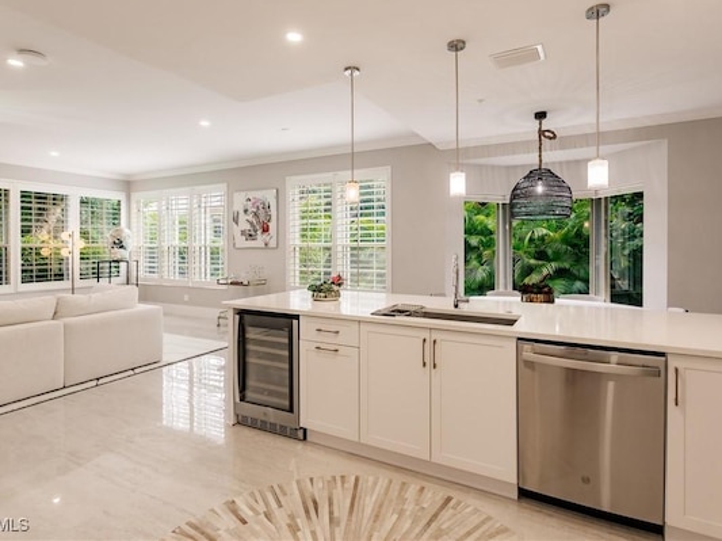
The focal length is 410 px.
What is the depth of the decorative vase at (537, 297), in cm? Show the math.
Endpoints: (520, 297), (555, 297)
True span ≈ 28.2 cm
Apparent span = 555 - 520 = 35 px
Distance = focal length · true span / apparent span = 410 · 28.2 / 35 = 330.3 cm
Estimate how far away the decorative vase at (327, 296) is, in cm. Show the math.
Endpoints: (311, 297), (340, 295)
True span ≈ 23.1 cm
Apparent span = √((340 - 311)² + (297 - 295)²) = 29 px
Distance = focal length · true span / apparent span = 410 · 23.1 / 29 = 326.6 cm
